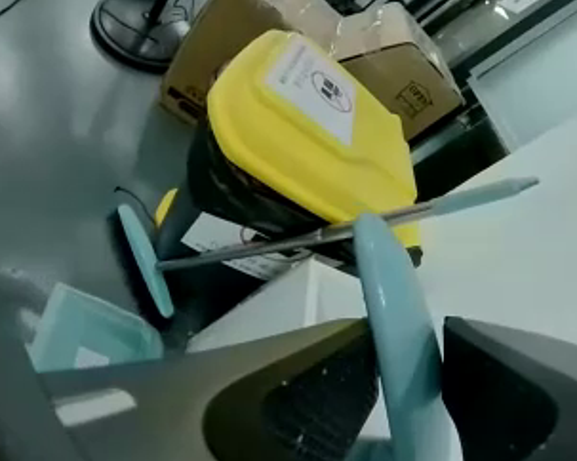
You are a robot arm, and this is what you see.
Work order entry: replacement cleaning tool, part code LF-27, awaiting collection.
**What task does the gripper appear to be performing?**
The gripper appears to be holding a light blue cleaning tool, possibly to sweep or tidy the area.

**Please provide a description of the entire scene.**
A gripper holds a light blue object in the foreground, near a long-handled brush with a light blue head. Behind them stands a dark container with a yellow lid, with cardboard boxes beyond it. A light blue plastic container and a round black base rest on the grey floor.

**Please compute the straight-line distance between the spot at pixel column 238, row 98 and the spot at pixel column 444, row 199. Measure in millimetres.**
264 millimeters

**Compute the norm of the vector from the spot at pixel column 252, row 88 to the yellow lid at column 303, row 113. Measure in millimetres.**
71 millimeters

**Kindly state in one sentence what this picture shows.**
The picture shows a gripper grasping a light blue object in front of a long-handled brush, a yellow-lidded container and some cardboard boxes.

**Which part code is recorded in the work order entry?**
The recorded part code is LF-27.

